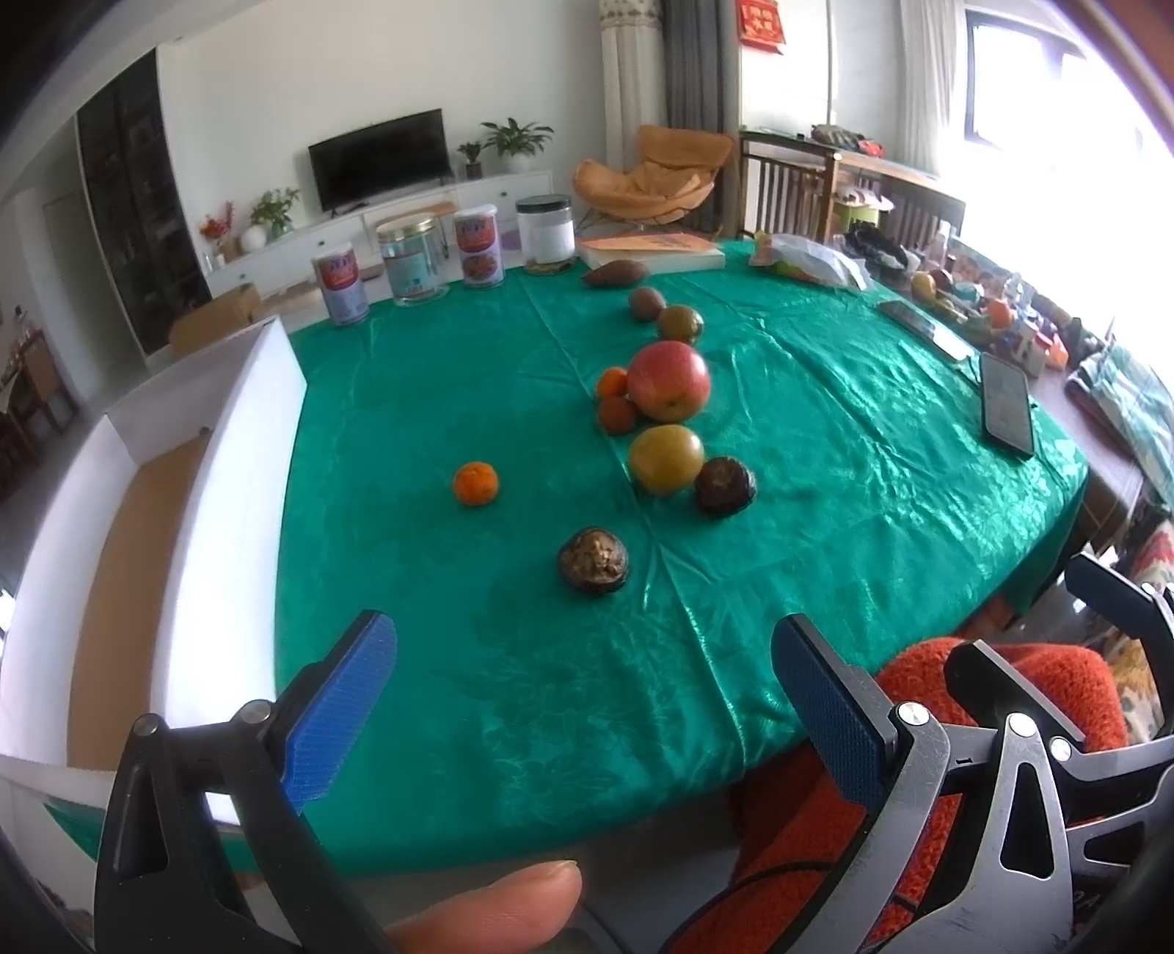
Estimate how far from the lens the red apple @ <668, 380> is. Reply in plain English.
32.6 cm or so.
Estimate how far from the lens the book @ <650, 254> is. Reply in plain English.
59.9 cm or so.
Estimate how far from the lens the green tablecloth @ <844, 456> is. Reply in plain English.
33.0 cm or so.
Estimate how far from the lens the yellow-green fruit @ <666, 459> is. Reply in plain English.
28.7 cm or so.
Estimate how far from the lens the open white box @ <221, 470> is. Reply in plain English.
23.1 cm or so.
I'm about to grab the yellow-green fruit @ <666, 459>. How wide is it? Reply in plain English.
Approximately 5.2 cm.
